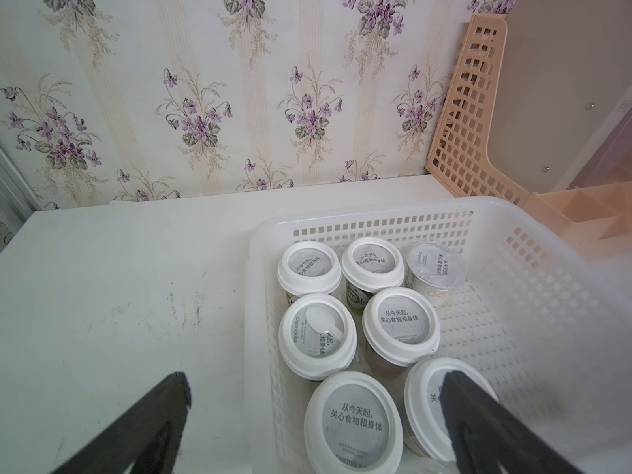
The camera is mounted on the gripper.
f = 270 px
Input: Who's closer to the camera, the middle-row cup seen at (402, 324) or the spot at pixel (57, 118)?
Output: middle-row cup seen at (402, 324)
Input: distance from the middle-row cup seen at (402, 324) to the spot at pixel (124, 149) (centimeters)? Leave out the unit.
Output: 53
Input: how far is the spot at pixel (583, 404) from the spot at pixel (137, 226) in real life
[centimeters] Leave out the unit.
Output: 63
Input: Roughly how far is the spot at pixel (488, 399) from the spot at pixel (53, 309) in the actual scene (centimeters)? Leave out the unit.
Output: 47
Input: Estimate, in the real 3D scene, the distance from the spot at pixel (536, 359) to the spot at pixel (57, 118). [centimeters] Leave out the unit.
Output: 75
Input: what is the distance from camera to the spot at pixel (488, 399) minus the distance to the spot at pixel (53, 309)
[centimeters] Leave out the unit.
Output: -27
